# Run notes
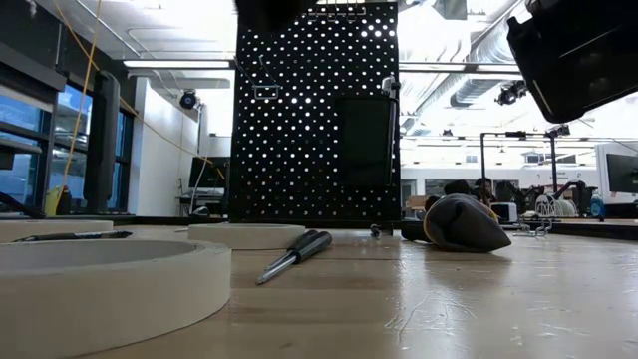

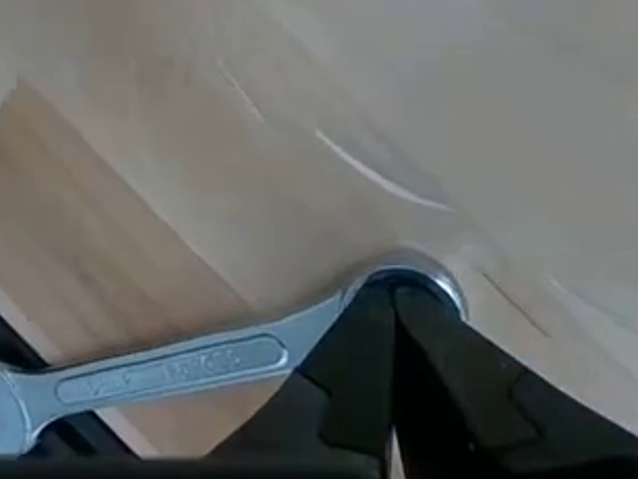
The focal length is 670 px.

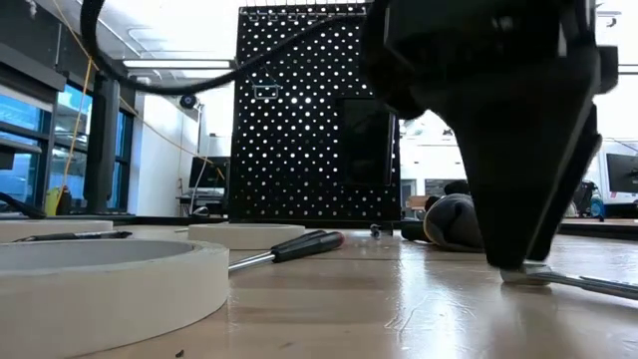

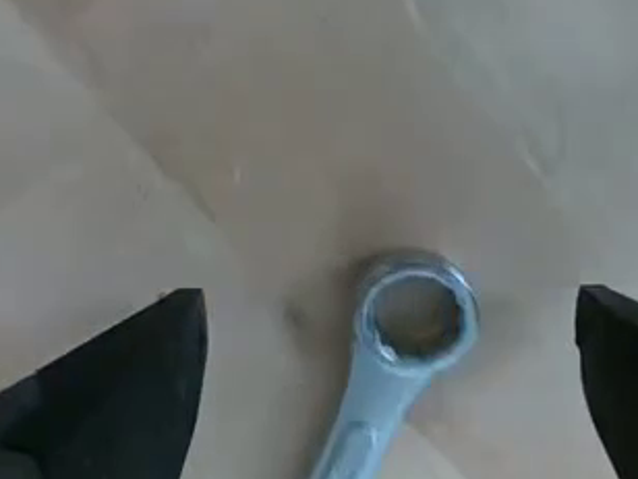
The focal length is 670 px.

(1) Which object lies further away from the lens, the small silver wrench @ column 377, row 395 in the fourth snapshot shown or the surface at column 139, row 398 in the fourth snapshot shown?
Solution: The small silver wrench @ column 377, row 395 in the fourth snapshot shown.
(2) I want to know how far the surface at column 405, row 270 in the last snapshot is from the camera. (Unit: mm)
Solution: 117 mm.
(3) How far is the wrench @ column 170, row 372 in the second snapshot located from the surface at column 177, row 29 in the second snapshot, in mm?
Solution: 67 mm.
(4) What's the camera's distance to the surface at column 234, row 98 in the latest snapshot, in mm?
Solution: 109 mm.
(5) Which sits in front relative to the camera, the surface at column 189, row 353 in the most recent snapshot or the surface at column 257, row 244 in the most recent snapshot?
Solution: The surface at column 189, row 353 in the most recent snapshot.
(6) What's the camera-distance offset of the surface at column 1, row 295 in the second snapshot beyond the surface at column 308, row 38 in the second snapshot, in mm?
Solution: 46 mm.
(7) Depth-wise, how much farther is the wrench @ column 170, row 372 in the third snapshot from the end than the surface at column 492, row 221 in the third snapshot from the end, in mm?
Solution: 30 mm.
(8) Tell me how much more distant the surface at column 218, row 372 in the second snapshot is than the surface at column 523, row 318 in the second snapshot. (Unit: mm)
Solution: 22 mm.
